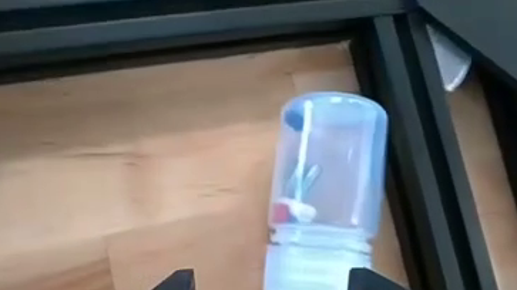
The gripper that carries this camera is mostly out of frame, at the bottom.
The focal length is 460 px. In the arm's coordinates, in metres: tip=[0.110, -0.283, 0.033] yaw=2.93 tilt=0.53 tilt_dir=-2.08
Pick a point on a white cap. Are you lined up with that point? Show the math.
White cap: at (306, 270)
Spot straight below the gripper: (241, 283)
Offset right in the picture ≈ 0.016 m
Offset up in the picture ≈ 0.005 m
Picture right, in the arm's axes = (cos(yaw), sin(yaw)) = (cos(2.93), sin(2.93)) = (-0.978, 0.210)
Picture up, in the arm's axes = (-sin(yaw), cos(yaw)) = (-0.210, -0.978)
Move = offset right * picture right + offset up * picture up = 0.016 * (-0.978, 0.210) + 0.005 * (-0.210, -0.978) = (-0.017, -0.002) m
New position = tip + move = (0.110, -0.283) + (-0.017, -0.002) = (0.093, -0.285) m
Length of the move = sqrt((-0.017)^2 + (-0.002)^2) = 0.017 m
Lined up (within 0.02 m)? 0.017 < 0.02, so yes
